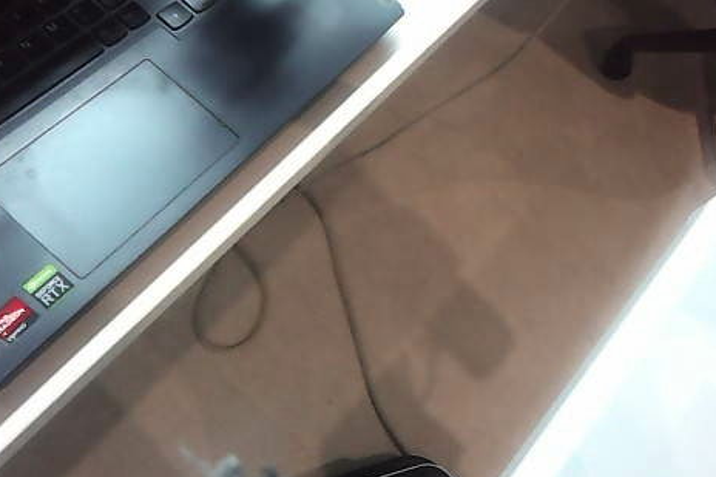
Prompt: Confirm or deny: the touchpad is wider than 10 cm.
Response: no

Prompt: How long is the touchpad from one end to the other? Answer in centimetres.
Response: 11.9

